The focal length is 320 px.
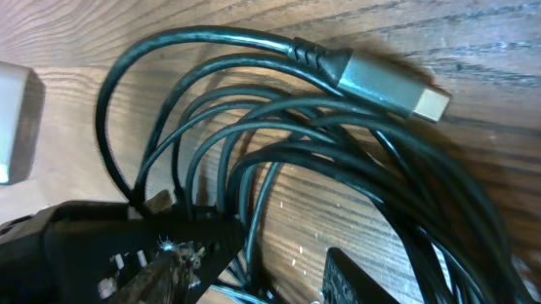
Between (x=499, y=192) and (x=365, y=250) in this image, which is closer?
(x=499, y=192)

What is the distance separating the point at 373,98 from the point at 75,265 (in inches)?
4.30

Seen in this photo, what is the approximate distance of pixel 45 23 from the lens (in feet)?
0.920

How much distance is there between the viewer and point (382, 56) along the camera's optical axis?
9.2cm

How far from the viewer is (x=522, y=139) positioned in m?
0.077

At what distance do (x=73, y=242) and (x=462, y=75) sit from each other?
0.127 meters

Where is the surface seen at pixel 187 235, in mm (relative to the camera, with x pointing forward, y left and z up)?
(134, 35, -35)

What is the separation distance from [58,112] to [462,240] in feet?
1.328

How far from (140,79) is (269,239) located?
0.409 ft

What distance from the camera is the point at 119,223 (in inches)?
4.79

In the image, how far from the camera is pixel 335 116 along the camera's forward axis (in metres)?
0.101

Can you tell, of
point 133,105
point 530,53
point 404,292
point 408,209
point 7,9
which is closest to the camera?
point 530,53

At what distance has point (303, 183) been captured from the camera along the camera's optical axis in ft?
0.429

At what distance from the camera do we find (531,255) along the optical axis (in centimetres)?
8.4

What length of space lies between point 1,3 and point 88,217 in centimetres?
38.5

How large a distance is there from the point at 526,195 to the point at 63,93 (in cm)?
36.6

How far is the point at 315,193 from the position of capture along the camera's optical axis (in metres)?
0.128

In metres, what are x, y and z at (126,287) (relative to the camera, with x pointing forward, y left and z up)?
(0.066, 0.031, -0.029)

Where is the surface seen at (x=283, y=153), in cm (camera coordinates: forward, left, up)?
(11.7, -0.5, 0.0)

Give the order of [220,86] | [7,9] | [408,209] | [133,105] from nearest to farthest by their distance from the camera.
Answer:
[408,209]
[220,86]
[133,105]
[7,9]

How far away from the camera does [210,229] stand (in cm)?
14.2

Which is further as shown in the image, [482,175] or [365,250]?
[365,250]

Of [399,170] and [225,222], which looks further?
[225,222]
